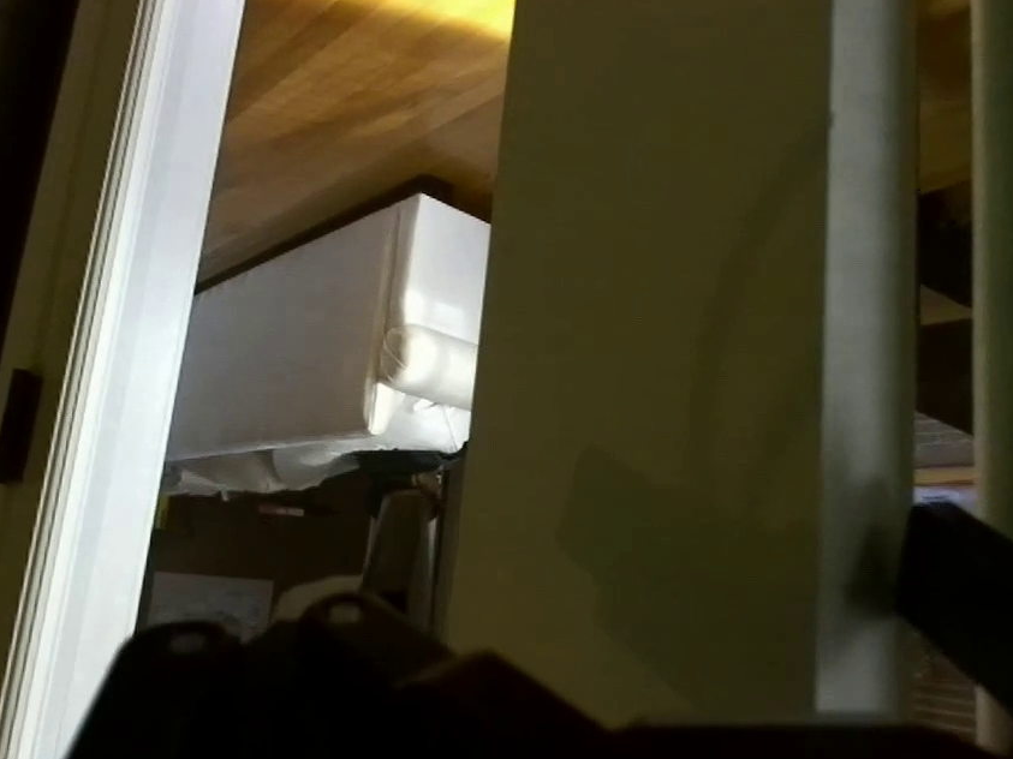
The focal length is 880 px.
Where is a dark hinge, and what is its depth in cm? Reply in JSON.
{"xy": [18, 426], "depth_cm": 81.6}
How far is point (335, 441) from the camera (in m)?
3.04
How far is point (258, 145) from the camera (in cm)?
295.2
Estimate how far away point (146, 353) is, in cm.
87.8
